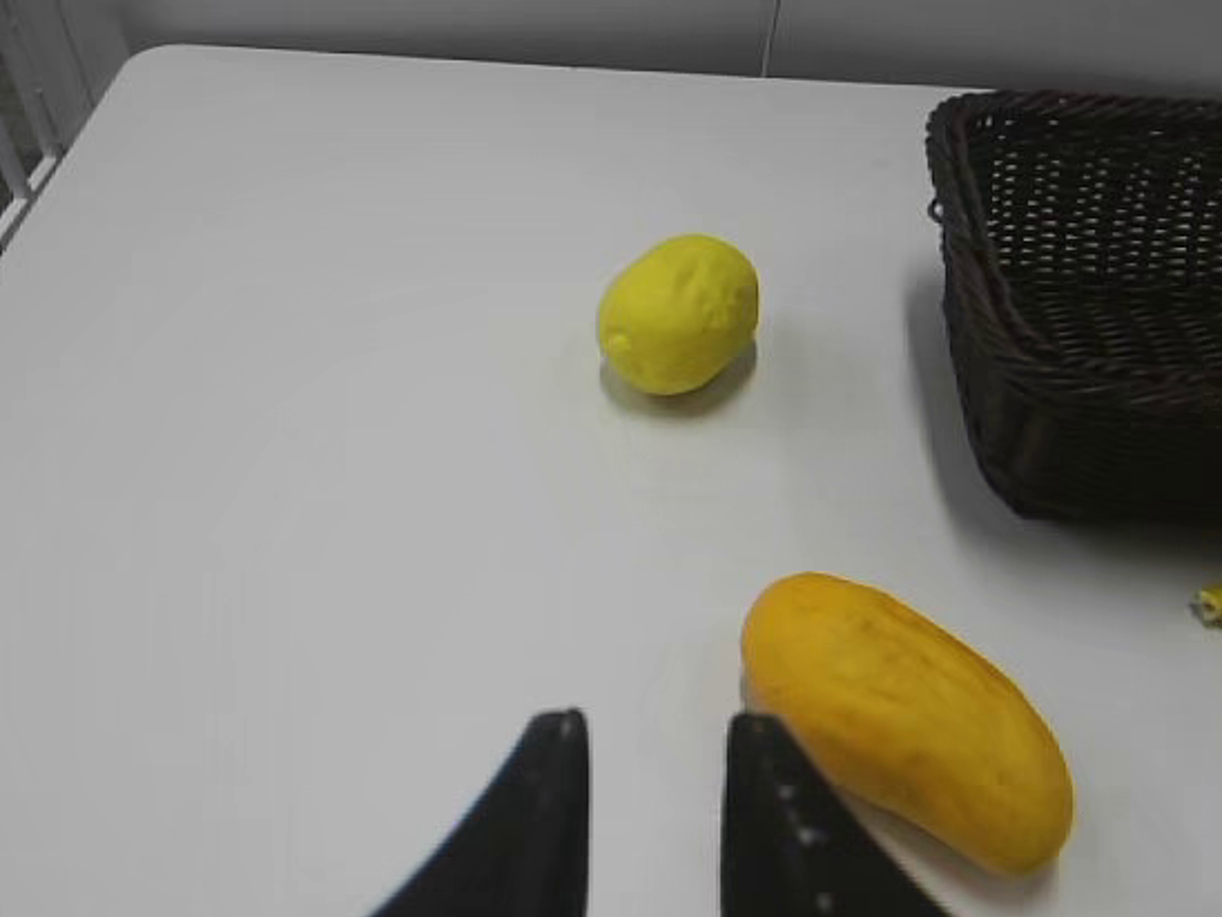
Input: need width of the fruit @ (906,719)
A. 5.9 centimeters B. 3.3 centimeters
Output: A. 5.9 centimeters
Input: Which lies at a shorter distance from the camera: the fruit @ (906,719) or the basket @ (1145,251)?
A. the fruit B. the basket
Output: A. the fruit
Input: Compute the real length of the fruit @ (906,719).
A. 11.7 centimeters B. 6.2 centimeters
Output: A. 11.7 centimeters
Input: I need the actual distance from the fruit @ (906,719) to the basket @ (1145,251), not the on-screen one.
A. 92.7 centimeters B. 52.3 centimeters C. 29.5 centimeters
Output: C. 29.5 centimeters
